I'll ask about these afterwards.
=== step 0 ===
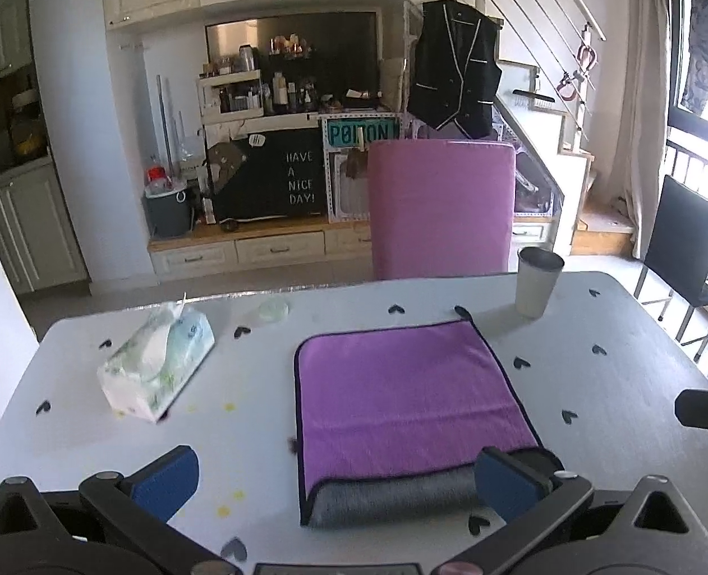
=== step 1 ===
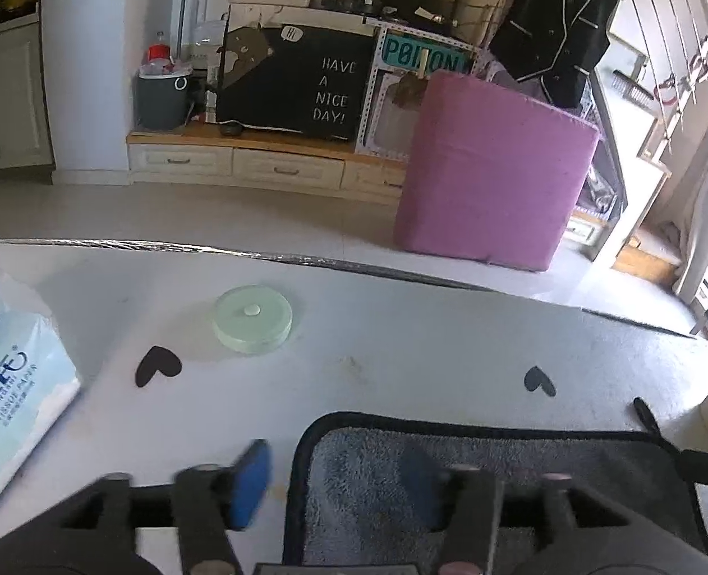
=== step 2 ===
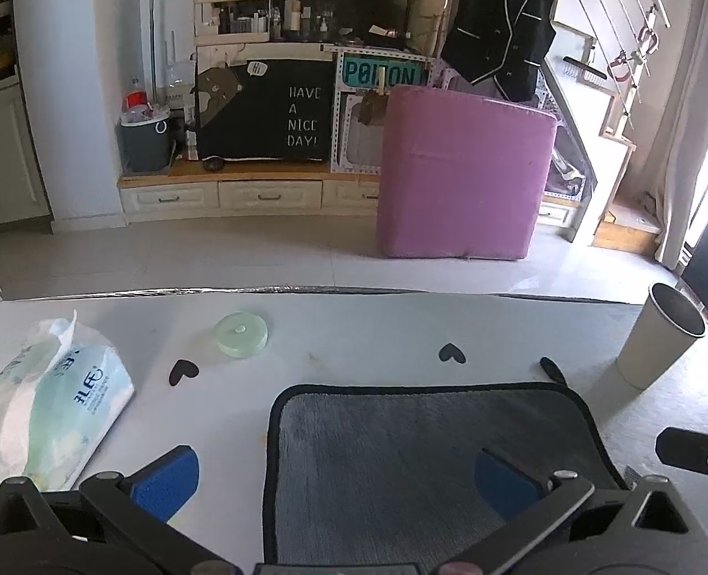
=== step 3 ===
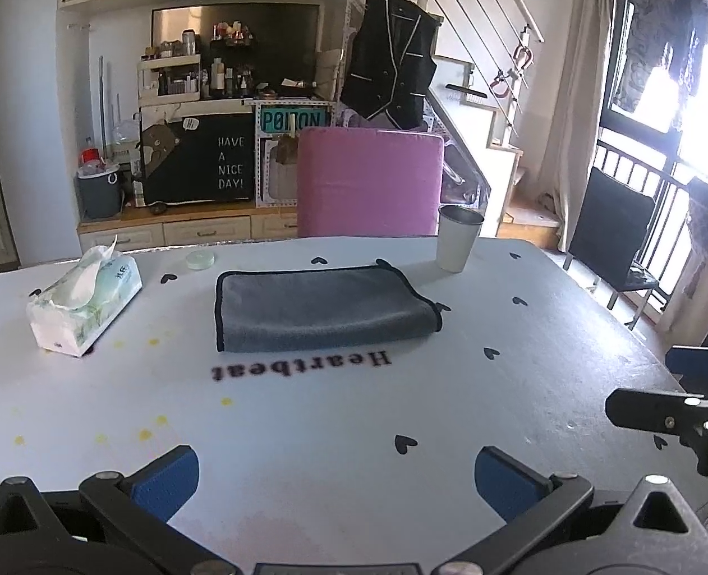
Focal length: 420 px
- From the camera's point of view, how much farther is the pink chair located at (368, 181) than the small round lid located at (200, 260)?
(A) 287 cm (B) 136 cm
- (B)
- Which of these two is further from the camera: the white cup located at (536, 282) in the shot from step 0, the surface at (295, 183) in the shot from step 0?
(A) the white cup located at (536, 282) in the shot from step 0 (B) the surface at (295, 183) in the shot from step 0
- (B)
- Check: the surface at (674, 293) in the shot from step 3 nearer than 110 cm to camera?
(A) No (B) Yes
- (A)
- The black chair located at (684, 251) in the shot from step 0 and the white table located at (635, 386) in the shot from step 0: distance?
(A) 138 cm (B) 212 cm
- (A)
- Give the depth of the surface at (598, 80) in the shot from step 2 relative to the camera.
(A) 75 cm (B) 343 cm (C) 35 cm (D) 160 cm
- (D)
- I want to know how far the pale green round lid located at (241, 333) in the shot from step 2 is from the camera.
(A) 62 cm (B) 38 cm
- (B)
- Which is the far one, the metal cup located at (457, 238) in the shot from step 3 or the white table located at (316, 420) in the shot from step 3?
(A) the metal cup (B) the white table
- (A)
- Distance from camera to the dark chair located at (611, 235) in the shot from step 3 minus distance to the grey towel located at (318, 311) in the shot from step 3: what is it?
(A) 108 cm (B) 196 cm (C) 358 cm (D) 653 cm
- (A)
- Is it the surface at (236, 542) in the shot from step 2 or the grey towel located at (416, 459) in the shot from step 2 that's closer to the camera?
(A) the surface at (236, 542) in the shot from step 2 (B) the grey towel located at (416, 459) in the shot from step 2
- (A)
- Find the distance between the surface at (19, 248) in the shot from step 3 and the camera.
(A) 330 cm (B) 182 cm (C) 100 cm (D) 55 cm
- (B)
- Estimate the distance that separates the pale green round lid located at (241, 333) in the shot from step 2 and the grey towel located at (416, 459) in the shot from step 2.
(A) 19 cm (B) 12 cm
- (A)
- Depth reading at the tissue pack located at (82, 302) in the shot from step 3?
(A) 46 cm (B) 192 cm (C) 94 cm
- (A)
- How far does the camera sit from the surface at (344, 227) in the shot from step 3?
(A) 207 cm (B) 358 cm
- (A)
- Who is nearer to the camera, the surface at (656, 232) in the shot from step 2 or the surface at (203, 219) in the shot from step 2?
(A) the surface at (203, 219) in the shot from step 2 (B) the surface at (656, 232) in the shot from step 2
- (A)
